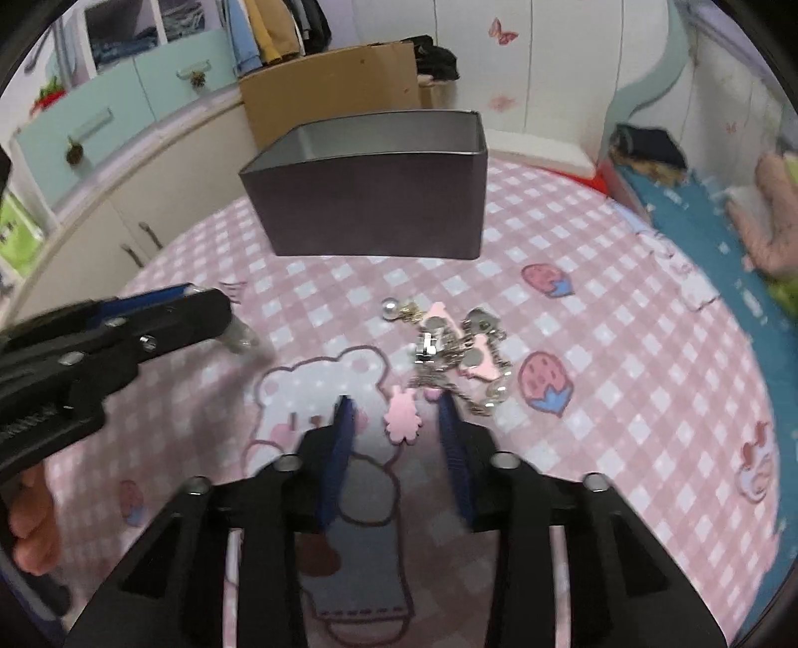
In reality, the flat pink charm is 15 mm wide.
